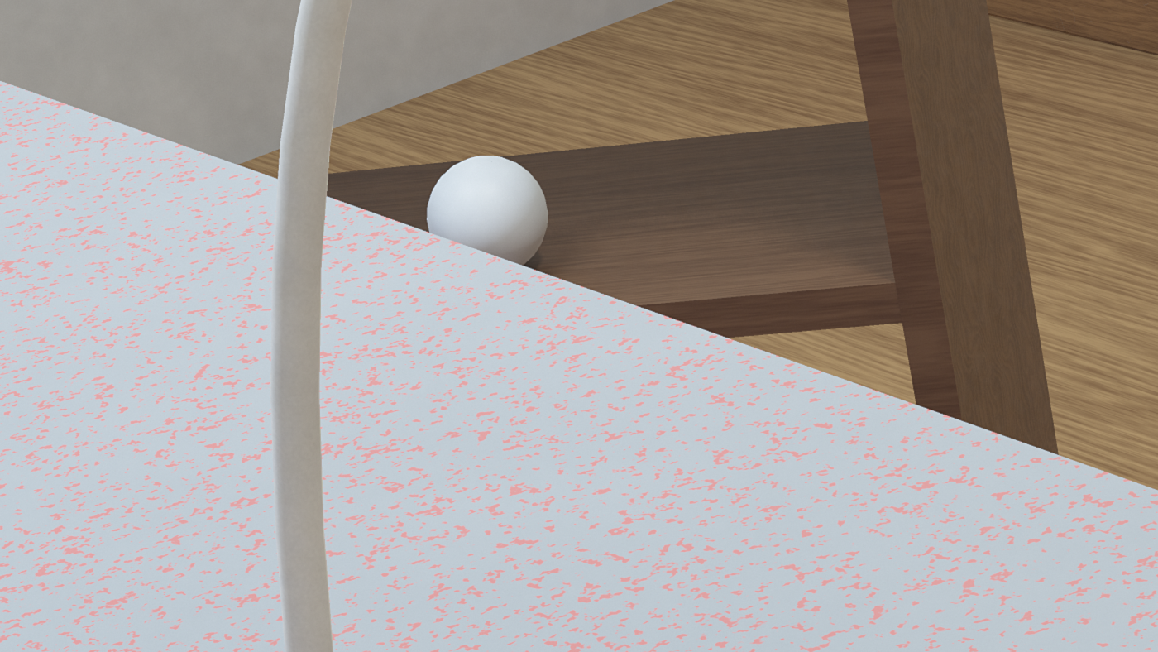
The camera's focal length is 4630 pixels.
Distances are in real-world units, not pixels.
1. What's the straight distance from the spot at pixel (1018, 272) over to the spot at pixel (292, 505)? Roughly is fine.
48 in.
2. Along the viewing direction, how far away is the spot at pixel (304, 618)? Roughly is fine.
30 in.
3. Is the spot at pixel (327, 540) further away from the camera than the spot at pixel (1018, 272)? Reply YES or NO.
NO.
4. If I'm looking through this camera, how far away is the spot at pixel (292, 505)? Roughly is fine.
30 in.
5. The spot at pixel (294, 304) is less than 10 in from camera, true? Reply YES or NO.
NO.
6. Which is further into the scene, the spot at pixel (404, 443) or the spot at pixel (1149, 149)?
The spot at pixel (1149, 149).
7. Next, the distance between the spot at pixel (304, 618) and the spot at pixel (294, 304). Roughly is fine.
2 in.
